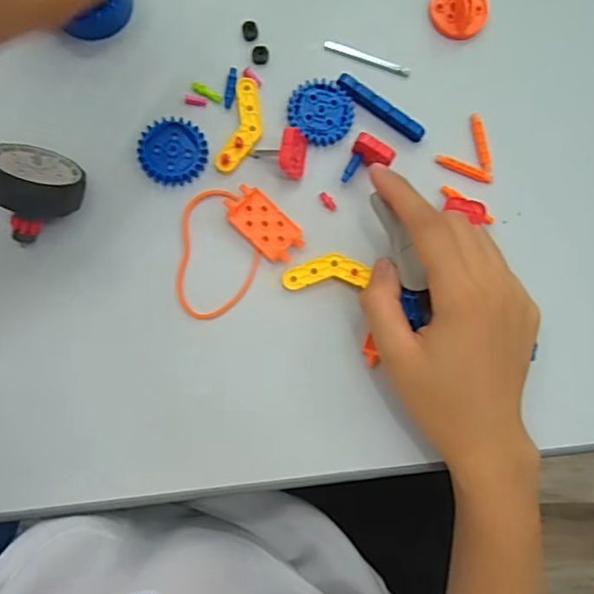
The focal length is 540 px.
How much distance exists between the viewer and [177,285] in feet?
1.039

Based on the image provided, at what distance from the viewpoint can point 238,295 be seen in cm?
31.9

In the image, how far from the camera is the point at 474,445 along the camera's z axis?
27.2cm

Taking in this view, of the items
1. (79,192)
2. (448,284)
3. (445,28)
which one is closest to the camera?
(448,284)

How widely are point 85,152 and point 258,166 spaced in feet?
0.320

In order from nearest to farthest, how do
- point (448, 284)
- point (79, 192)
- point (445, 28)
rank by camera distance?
point (448, 284), point (79, 192), point (445, 28)

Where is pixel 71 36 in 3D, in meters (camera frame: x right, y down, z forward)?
(-0.131, -0.152, 0.322)

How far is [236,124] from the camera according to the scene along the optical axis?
1.074ft

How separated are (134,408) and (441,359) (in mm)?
177

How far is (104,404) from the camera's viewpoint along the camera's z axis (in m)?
0.323

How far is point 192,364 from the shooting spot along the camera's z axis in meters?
0.318

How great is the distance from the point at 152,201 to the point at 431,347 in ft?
0.583

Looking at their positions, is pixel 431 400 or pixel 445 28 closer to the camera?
pixel 431 400

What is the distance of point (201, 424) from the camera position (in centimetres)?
31.9

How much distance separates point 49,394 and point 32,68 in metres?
0.186

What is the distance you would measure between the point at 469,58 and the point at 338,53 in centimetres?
8.3

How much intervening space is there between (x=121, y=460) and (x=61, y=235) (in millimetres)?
134

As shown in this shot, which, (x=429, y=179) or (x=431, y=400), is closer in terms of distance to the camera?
(x=431, y=400)

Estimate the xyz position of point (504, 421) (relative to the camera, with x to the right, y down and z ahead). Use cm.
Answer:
(10.6, 6.3, 27.3)

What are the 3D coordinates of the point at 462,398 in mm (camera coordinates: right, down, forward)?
(83, 51, 268)

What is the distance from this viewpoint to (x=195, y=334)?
1.041 feet

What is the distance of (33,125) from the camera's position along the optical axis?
1.012 ft
